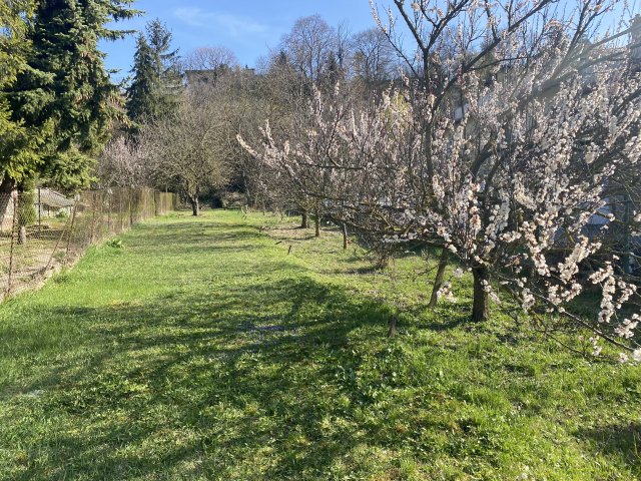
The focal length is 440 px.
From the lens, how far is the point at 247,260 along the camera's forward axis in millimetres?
11930

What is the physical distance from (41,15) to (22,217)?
9.56 meters

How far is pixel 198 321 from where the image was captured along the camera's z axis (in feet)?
21.4

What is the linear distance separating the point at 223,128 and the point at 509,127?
26.4 meters

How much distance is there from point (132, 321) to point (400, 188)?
425cm

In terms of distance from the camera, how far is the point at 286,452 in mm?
3291

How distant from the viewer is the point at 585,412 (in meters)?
4.09

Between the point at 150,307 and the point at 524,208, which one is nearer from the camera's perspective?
the point at 524,208

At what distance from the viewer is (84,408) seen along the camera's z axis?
3938 mm

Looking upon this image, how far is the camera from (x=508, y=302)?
26.4ft

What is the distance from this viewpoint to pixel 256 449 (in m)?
3.33

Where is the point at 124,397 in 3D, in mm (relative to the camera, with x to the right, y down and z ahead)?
(-1827, 1463, 4148)

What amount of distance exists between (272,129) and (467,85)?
12.5m

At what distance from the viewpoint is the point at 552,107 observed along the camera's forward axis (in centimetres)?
505

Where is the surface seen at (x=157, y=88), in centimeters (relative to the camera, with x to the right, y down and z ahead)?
(-1415, -1319, 3866)

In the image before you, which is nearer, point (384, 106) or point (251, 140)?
point (384, 106)

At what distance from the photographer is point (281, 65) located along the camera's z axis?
3306cm

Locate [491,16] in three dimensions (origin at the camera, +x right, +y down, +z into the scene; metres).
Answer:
(1.82, -2.38, 4.73)

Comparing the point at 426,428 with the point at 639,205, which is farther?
the point at 639,205

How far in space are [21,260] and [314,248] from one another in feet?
27.2

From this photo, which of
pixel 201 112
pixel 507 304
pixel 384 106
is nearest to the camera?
pixel 384 106

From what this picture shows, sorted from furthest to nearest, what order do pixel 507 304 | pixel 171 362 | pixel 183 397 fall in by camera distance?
pixel 507 304, pixel 171 362, pixel 183 397

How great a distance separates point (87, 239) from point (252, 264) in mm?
4828
